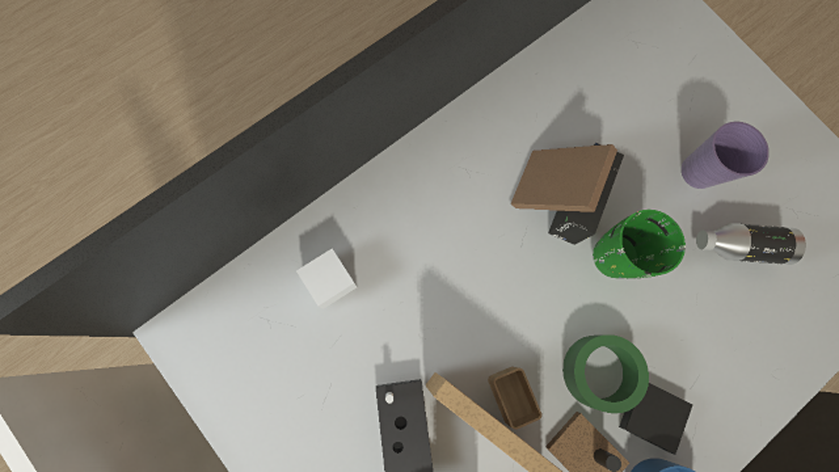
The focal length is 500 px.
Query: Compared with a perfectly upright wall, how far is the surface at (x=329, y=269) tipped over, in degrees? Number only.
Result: 90
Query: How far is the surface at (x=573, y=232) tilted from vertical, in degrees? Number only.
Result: 1
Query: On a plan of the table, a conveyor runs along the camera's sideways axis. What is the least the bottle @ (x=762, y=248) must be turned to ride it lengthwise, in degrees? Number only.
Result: 4
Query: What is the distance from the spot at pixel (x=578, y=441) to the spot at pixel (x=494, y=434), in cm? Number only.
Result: 20
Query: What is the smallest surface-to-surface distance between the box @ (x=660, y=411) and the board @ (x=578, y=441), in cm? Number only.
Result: 3
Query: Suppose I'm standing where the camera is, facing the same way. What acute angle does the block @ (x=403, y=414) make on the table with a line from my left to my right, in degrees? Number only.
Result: 83
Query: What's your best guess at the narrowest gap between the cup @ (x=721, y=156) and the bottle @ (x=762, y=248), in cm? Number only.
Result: 6
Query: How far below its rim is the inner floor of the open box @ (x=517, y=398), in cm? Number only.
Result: 4
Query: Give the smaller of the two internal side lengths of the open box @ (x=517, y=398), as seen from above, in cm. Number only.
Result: 4
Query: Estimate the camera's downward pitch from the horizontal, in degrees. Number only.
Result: 78
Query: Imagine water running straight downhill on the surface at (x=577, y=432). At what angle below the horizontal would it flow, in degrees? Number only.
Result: 1
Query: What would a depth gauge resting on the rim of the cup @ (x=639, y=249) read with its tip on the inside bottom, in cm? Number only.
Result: 11
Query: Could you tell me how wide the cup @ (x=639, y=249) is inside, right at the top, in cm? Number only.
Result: 8
